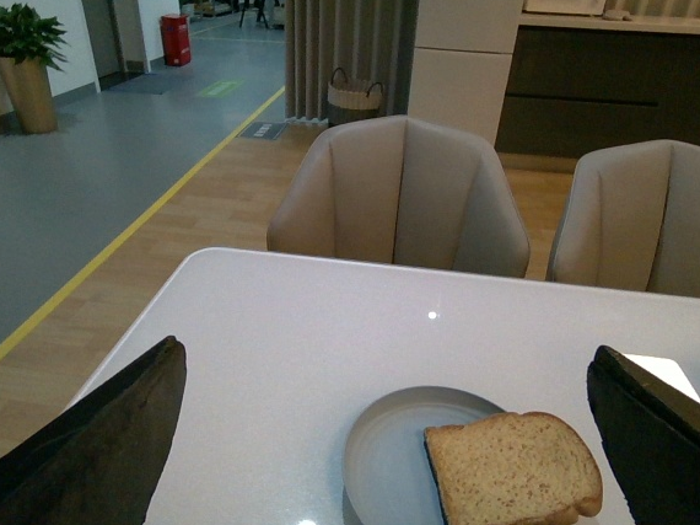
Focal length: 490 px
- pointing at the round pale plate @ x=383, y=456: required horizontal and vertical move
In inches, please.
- right 1.4 in; down 13.6 in
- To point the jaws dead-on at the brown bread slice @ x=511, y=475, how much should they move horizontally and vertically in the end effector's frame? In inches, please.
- right 5.7 in; down 12.6 in
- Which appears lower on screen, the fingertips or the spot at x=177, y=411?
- the spot at x=177, y=411
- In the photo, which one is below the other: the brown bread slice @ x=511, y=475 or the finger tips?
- the brown bread slice @ x=511, y=475
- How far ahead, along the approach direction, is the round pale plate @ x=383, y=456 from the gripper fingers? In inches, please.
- 9.5 in
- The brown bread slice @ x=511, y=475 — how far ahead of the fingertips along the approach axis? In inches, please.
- 7.9 in
